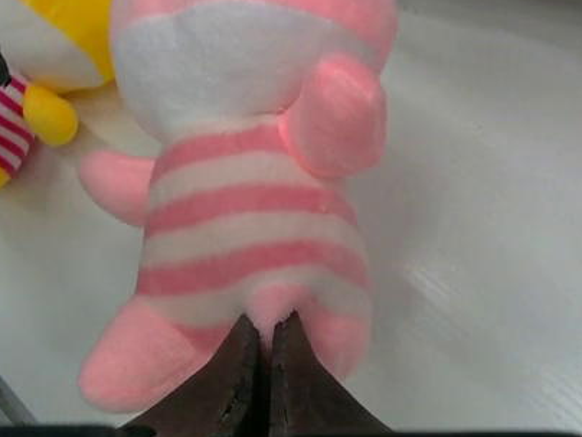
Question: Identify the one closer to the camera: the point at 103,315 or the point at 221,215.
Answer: The point at 221,215

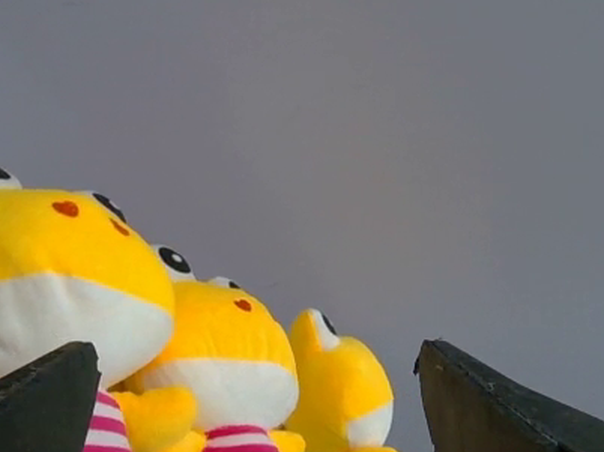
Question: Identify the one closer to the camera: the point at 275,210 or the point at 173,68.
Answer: The point at 173,68

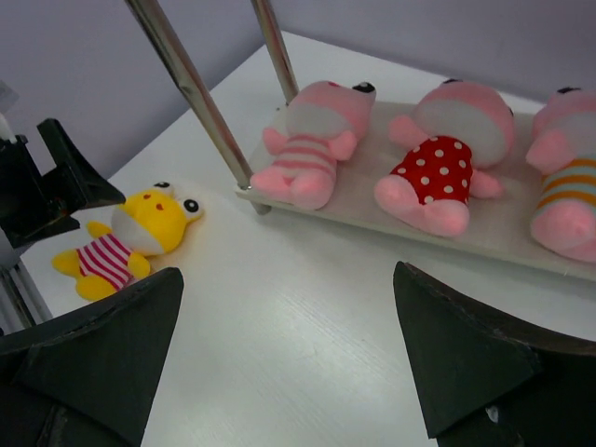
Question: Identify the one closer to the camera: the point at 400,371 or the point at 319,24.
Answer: The point at 400,371

